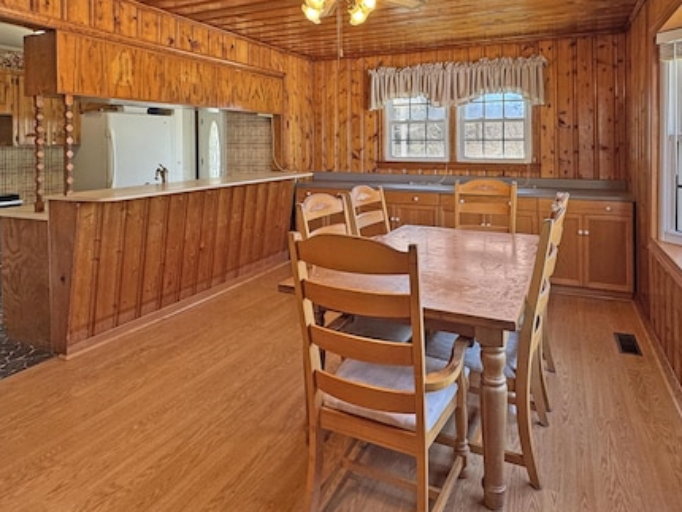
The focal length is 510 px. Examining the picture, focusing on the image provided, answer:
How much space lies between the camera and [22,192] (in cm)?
565

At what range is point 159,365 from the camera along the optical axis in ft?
10.4

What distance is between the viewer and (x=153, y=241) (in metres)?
3.86

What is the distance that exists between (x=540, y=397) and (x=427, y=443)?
3.27 feet

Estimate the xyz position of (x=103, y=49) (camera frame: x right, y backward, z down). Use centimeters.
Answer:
(-164, -361, -144)

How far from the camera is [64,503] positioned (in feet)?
6.47

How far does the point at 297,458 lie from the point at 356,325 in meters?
0.61

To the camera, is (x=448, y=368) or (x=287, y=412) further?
(x=287, y=412)

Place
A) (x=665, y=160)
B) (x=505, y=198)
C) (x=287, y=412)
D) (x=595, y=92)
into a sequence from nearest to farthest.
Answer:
(x=287, y=412), (x=665, y=160), (x=505, y=198), (x=595, y=92)

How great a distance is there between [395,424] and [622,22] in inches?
166

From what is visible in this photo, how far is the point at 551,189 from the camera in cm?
477

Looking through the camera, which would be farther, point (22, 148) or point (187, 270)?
point (22, 148)

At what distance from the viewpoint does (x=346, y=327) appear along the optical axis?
2.42m

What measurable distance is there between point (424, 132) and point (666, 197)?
286 centimetres

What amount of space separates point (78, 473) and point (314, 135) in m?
4.59

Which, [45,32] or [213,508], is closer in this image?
[213,508]

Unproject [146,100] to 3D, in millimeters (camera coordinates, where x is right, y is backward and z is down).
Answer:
(-1474, -3956, -1195)

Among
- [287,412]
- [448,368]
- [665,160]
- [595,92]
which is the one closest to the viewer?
[448,368]

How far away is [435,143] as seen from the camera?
5.47 m

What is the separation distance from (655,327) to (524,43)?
3009 mm

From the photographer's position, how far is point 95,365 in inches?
126

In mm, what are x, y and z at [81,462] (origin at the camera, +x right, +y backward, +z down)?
(-1046, -2218, 831)

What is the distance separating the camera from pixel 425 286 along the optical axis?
201cm
